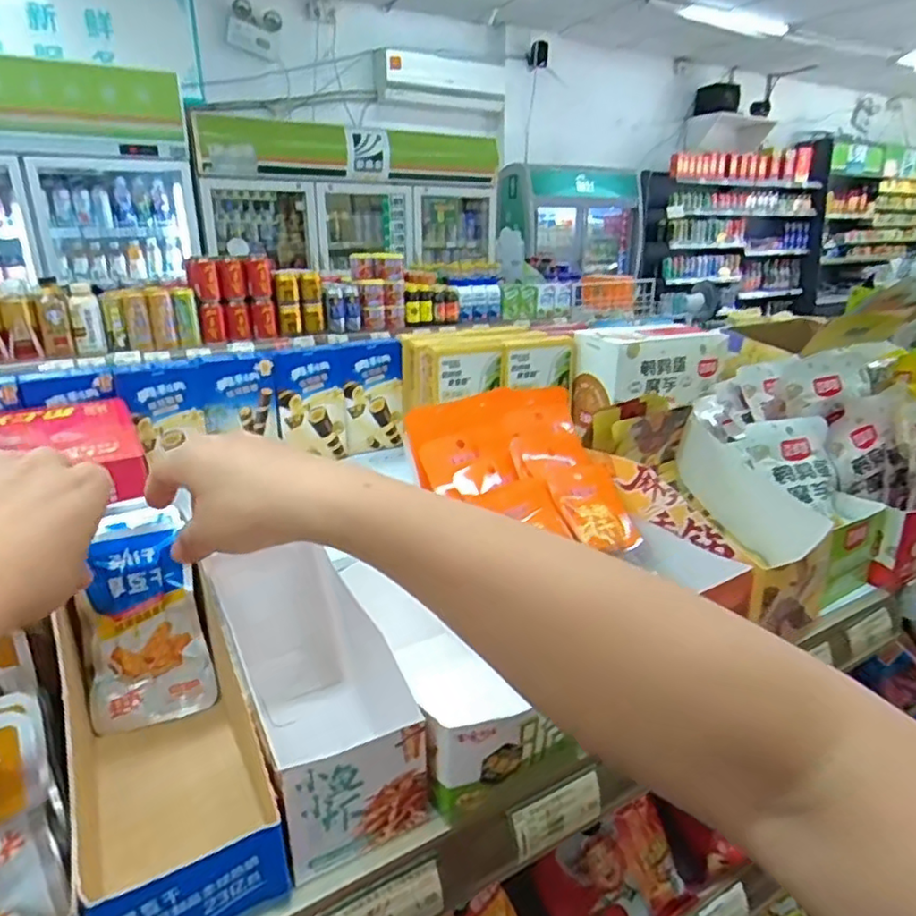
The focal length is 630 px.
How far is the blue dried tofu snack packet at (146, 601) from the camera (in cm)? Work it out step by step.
Opposite edges: (113, 505), (159, 724)
Physical size ≈ 14.6 cm
Size in pixels = √((159 - 113)² + (724 - 505)²) = 224 px
Distance from the camera = focal length × physical size / size in pixels = 630 × 14.6 / 224 = 41.1 cm
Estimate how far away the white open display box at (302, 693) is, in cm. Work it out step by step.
Opposite edges: (282, 546), (373, 846)
Physical size ≈ 19.0 cm
Size in pixels = √((373 - 282)² + (846 - 546)²) = 313 px
Distance from the camera = focal length × physical size / size in pixels = 630 × 19.0 / 313 = 38.2 cm
